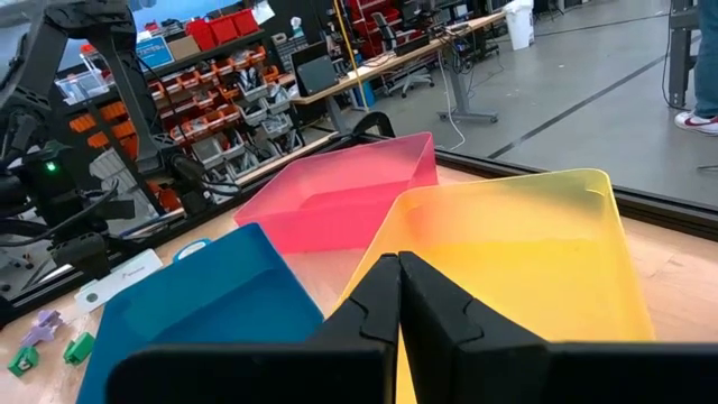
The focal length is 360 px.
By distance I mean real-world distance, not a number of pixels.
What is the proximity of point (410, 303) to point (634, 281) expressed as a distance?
187 mm

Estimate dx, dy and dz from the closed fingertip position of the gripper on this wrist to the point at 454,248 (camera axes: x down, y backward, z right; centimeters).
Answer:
(2.7, -27.2, 8.9)

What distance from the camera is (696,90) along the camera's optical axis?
72.42 inches

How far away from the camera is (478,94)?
368.4 centimetres

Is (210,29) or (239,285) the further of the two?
(210,29)

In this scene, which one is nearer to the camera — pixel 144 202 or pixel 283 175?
pixel 283 175

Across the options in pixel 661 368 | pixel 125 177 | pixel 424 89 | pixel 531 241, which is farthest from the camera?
pixel 424 89

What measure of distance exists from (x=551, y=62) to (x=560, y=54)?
0.839ft

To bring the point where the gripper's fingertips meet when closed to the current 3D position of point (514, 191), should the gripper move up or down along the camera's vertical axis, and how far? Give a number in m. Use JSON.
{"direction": "up", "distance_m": 0.031}

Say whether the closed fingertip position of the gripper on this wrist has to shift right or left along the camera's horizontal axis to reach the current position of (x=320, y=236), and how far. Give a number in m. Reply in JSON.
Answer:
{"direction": "left", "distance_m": 0.060}

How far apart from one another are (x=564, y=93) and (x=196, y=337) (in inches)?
129.52

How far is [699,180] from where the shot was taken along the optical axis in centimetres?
154.8

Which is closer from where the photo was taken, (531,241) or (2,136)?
(531,241)

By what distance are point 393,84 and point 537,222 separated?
16.385 ft

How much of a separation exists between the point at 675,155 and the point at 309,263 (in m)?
2.08

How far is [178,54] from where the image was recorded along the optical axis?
2070mm

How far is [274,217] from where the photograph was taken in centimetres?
45.7

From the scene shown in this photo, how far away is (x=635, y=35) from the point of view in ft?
11.76

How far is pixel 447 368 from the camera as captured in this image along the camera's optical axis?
6.2 cm

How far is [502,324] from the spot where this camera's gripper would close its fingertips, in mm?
49

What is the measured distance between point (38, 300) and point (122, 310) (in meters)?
0.37

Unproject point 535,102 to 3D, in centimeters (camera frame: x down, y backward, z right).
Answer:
(-84.3, -297.3, 144.6)

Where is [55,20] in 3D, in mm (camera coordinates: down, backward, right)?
(-273, -533, -451)

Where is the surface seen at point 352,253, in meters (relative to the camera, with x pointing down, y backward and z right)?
(0.058, -0.442, -0.009)

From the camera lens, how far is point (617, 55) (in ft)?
10.69

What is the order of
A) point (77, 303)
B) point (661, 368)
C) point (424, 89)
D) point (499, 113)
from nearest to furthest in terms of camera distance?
point (661, 368)
point (77, 303)
point (499, 113)
point (424, 89)

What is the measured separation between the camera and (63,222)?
0.50 meters
